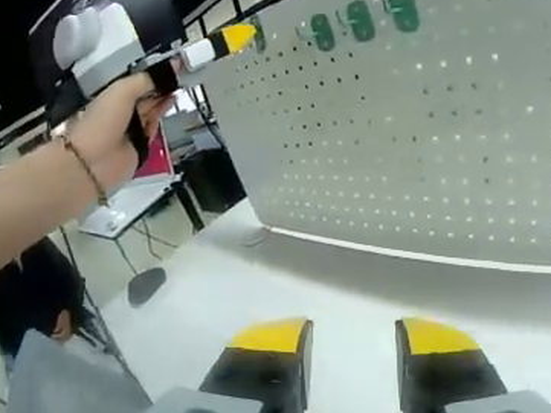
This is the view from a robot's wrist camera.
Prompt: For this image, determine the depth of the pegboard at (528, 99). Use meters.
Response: 0.206 meters

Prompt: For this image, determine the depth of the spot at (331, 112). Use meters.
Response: 0.379 meters

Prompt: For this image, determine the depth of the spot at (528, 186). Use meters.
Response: 0.248 meters

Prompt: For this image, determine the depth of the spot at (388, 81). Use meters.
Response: 0.302 meters

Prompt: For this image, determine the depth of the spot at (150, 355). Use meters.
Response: 0.446 meters

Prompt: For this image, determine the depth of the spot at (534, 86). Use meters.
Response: 0.196 meters

